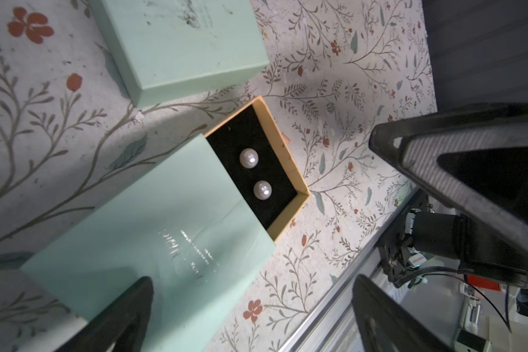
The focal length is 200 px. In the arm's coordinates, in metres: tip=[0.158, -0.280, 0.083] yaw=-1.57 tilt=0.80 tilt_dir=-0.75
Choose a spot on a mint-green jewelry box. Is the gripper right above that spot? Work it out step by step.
Mint-green jewelry box: pixel (184, 40)
Spot straight below the gripper: (221, 266)
Offset right in the picture ≈ -0.025 m
Offset up in the picture ≈ 0.121 m
Picture right, in the arm's axes = (cos(yaw), sin(yaw)) = (cos(-1.57), sin(-1.57)) = (0.001, -1.000)
Picture up, in the arm's axes = (-sin(yaw), cos(yaw)) = (1.000, 0.001)
Move = offset right × picture right + offset up × picture up = -0.025 × (0.001, -1.000) + 0.121 × (1.000, 0.001) = (0.121, 0.025) m
New position = tip + move = (0.158, -0.280) + (0.121, 0.025) = (0.279, -0.255) m
Length of the move = √(0.121² + 0.025²) = 0.124 m
Lined up (within 0.02 m)? 0.124 ≥ 0.02, so no
